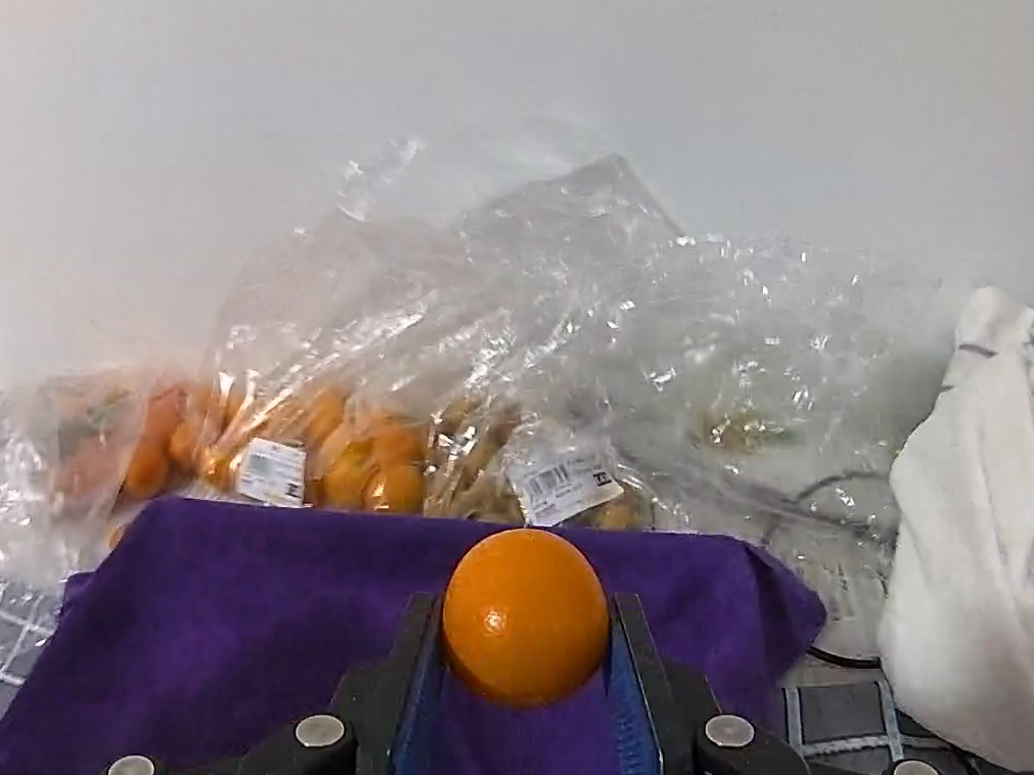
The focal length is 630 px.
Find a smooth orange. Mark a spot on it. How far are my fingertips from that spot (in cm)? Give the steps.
Where the fingertips would meet: pixel (529, 625), depth ≈ 12.9 cm
Smooth orange: pixel (525, 606), depth ≈ 10.3 cm
Ahead = object depth - fingertip depth = 10.3 - 12.9 = -2.6 cm
Right of the fingertips ≈ -0.1 cm
Down from the fingertips ≈ -1.1 cm
Total distance = √(ahead² + right² + down²) = √((-2.6)² + (-0.1)² + (-1.1)²) = 2.8 cm
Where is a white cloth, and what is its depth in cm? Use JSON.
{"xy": [1014, 487], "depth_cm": 19.7}
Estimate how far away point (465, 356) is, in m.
0.370
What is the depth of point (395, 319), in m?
0.373
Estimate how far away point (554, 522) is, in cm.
30.9
